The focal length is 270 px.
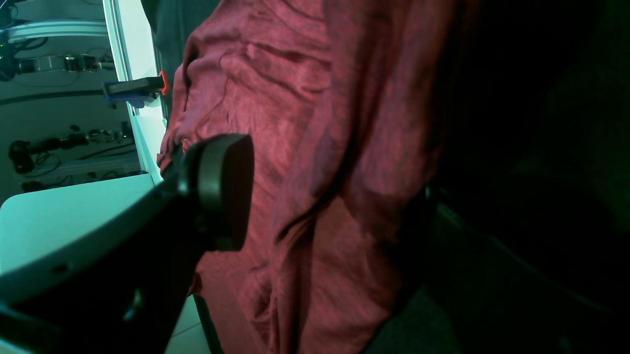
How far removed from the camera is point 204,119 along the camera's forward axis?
26.4 cm

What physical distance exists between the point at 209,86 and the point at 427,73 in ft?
0.751

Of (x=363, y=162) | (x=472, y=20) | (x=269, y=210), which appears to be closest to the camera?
(x=472, y=20)

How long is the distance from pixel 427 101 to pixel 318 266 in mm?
111

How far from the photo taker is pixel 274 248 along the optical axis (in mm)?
165

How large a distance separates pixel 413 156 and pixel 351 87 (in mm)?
34

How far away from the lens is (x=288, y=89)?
0.149m

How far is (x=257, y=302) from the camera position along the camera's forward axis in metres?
0.232

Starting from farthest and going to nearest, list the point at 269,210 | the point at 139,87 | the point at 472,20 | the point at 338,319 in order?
the point at 139,87
the point at 269,210
the point at 338,319
the point at 472,20

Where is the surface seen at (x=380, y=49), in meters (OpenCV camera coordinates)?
(0.022, -0.044, 0.093)

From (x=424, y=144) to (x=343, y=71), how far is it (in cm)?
4.0

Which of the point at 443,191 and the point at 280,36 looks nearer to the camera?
the point at 443,191

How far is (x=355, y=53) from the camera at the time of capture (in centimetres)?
9.6

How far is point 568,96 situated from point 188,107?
355 mm

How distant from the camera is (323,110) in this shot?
0.125 meters

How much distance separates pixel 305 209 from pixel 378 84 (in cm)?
7.0

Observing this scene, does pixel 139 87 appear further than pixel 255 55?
Yes

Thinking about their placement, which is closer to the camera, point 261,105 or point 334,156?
point 334,156

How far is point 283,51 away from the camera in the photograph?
14.4 centimetres

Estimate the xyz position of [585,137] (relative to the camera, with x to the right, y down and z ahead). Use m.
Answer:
(0.064, -0.009, 0.063)

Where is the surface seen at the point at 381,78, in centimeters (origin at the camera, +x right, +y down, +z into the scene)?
(2.3, -3.5, 9.6)

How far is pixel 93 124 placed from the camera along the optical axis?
64.63 inches

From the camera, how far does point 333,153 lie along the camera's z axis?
0.116 m
